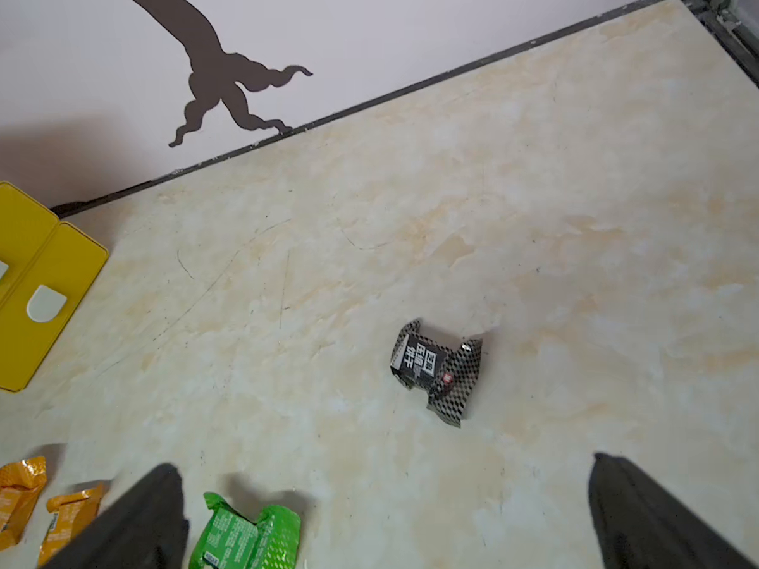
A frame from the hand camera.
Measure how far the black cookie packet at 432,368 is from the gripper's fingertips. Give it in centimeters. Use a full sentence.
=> The black cookie packet at 432,368 sits 24.4 cm from the gripper's fingertips.
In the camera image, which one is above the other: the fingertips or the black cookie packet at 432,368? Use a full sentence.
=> In the camera image, the black cookie packet at 432,368 is above the fingertips.
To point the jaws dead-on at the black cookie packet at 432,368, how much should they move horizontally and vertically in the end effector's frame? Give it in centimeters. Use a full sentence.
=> In the gripper's own frame, pointing the fingers straight at the black cookie packet at 432,368 calls for a shift of 3.1 cm to the right and 14.3 cm down.
